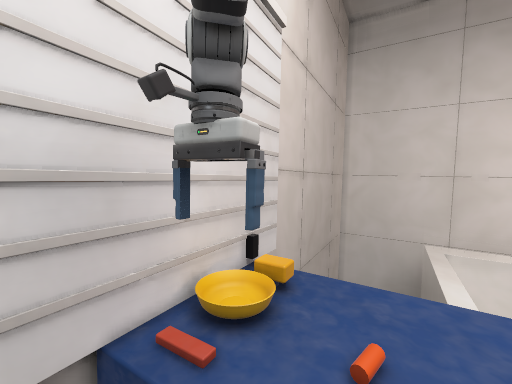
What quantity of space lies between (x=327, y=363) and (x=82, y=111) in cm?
58.0

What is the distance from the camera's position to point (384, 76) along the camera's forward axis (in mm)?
2255

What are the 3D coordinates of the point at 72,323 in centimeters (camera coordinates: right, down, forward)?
(-29.9, 21.5, 39.4)

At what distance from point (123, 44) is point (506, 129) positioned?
8.527ft

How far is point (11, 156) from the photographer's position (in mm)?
322

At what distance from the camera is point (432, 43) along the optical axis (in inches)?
81.23

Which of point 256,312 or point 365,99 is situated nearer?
point 256,312

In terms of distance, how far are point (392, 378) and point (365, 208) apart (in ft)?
7.180

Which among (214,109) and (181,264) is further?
(181,264)

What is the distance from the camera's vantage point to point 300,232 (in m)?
1.469

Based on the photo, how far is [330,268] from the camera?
2.223 m

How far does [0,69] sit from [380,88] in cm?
260.6

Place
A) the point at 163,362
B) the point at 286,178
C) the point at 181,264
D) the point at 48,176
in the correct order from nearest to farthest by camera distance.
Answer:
the point at 48,176 < the point at 163,362 < the point at 181,264 < the point at 286,178

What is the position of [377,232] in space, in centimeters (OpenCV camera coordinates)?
(117.9, 39.3, 234.2)

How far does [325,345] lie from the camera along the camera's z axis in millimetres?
454

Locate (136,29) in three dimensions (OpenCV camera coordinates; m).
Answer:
(-0.229, -0.311, 0.462)

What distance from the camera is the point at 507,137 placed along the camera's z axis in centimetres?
185.6

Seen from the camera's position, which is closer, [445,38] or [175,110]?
[175,110]

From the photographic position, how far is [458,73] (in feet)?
6.515

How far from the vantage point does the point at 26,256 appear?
1.116 feet

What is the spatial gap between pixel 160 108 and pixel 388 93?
93.10 inches

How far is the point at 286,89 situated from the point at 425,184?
5.583ft

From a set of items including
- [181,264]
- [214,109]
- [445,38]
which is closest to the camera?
[214,109]
